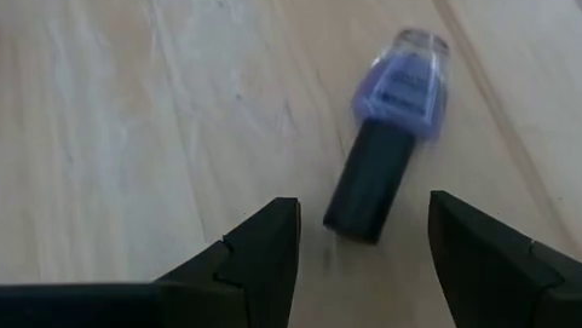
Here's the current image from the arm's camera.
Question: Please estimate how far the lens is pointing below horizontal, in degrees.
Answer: 74

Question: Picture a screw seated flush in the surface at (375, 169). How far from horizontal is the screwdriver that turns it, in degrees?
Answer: 73

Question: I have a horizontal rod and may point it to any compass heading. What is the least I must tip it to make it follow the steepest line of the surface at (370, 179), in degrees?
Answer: 16

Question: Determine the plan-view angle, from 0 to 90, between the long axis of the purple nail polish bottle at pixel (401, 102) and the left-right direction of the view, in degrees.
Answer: 60

